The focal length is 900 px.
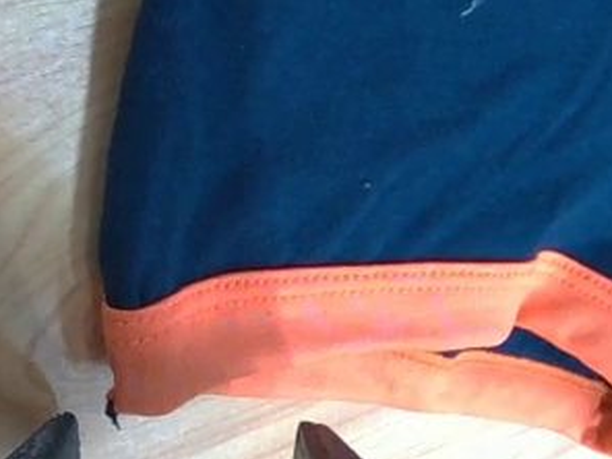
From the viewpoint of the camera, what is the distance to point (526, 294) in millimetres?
196

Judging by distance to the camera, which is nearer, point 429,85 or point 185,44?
point 185,44

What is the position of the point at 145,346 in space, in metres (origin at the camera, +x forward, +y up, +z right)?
(0.136, -0.018, -0.025)

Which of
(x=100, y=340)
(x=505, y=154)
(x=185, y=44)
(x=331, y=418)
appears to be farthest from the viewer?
(x=331, y=418)

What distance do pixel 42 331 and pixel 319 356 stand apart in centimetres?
5.2

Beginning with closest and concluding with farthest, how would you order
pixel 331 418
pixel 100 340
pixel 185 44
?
pixel 185 44 < pixel 100 340 < pixel 331 418

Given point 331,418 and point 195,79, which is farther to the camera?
point 331,418

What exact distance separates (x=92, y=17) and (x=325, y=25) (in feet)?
0.110

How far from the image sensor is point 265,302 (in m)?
0.151

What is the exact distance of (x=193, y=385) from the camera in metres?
0.143

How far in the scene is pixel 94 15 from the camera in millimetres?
119

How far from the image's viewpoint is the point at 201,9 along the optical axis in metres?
0.121

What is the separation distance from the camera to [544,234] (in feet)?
0.597

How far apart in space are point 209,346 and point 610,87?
8.6 centimetres

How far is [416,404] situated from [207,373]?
0.065 meters

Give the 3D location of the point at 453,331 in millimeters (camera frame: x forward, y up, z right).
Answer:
(175, -20, 28)

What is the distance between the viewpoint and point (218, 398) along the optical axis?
16.5 cm

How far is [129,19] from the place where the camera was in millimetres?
123

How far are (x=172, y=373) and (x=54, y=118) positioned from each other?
0.144ft

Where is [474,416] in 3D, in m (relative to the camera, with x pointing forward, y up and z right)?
(0.219, -0.046, 0.040)

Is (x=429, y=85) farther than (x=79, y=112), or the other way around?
(x=429, y=85)

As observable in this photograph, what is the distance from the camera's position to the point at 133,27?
0.124 meters
